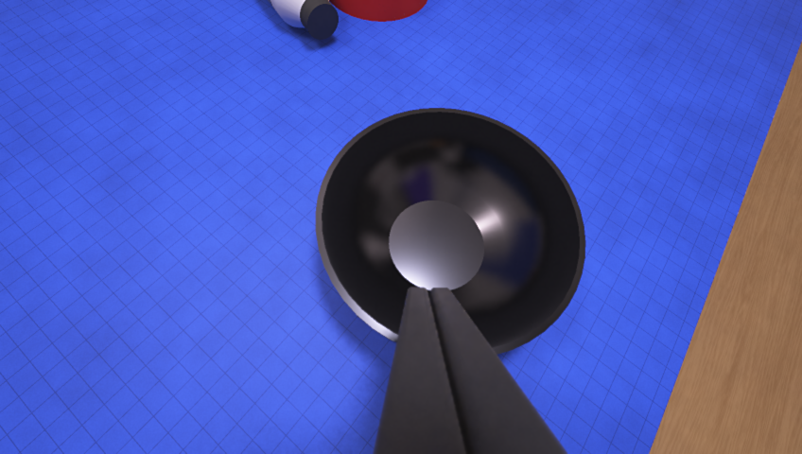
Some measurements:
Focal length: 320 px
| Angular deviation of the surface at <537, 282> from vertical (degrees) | 35 |
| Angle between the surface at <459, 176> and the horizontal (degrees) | 36 |
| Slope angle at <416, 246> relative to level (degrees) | 0 |
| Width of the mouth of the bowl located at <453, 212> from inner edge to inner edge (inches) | 6 |
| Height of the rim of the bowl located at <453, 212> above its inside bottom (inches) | 2 |
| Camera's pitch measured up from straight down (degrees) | 24 |
